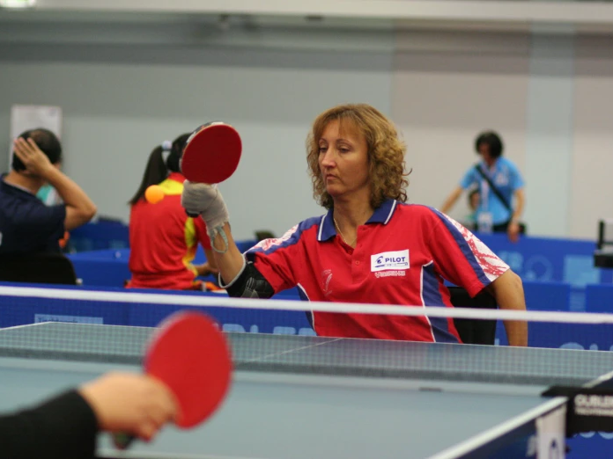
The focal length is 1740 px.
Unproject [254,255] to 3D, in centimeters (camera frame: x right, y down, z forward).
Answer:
(-15, 8, 504)

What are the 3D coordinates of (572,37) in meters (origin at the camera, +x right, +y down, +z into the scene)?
(2.87, -2.07, 18.76)

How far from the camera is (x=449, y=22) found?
1834cm

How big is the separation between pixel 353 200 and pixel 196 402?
2.92 m

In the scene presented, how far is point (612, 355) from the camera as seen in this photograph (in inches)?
163

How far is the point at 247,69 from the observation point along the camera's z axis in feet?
65.2

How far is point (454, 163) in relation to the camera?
19.3m

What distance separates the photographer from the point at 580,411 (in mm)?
3259

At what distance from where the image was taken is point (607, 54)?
18.7 m

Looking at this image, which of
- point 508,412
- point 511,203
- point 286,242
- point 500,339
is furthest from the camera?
point 511,203

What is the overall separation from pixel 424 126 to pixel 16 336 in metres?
15.1

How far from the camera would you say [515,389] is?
3.46 m

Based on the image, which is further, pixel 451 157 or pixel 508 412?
pixel 451 157

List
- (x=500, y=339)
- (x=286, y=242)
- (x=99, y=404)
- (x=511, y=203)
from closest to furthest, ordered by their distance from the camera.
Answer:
(x=99, y=404) → (x=286, y=242) → (x=500, y=339) → (x=511, y=203)

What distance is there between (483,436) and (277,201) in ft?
56.7

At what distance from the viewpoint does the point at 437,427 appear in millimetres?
2935

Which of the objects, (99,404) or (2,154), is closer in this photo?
(99,404)

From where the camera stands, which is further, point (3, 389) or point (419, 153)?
point (419, 153)

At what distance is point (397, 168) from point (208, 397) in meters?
2.94

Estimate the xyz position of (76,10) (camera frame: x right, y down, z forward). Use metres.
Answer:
(-2.43, -2.32, 18.38)

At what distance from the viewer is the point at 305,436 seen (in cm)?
282

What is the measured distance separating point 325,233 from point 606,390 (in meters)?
1.81

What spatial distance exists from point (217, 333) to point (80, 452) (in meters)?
0.26
